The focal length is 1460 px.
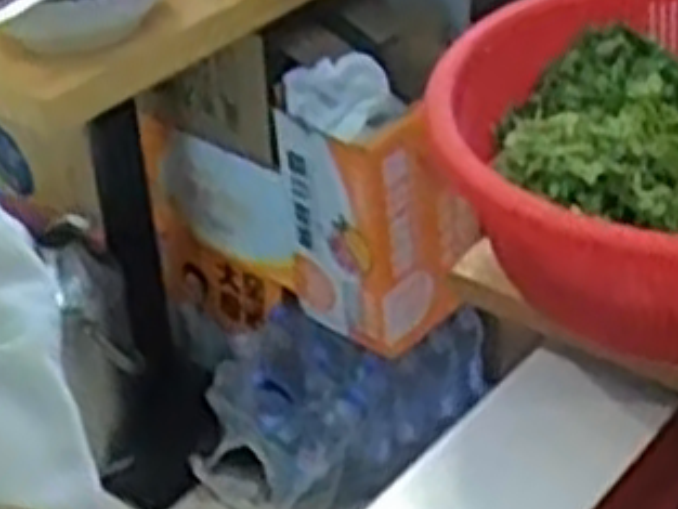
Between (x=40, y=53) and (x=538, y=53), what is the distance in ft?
2.027

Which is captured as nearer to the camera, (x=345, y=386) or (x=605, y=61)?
(x=605, y=61)

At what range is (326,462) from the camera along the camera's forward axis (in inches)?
65.86

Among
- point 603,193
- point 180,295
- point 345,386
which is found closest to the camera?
point 603,193

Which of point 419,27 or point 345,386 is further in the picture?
point 345,386

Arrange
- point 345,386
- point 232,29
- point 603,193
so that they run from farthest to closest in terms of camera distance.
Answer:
point 345,386, point 232,29, point 603,193

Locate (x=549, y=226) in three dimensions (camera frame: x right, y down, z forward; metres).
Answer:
(0.102, -0.014, 0.711)

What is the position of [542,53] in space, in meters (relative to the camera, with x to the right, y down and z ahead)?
(0.116, -0.115, 0.830)

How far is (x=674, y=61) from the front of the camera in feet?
2.696

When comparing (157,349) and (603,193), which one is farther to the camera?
(157,349)

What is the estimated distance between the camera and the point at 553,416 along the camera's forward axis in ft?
2.682

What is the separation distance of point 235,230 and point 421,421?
320mm

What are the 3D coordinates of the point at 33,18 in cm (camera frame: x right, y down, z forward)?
(-26.9, -20.8, 127.5)

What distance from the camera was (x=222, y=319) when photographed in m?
1.850

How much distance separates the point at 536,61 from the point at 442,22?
0.658m

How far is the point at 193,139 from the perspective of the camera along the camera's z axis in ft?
5.440

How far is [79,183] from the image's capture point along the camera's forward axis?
1684 millimetres

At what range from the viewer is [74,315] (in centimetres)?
168.3

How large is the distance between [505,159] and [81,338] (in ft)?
3.237

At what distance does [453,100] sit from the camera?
2.538ft

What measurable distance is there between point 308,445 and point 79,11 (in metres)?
0.601

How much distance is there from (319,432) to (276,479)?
0.316 ft

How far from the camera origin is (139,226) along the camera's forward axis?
66.60 inches
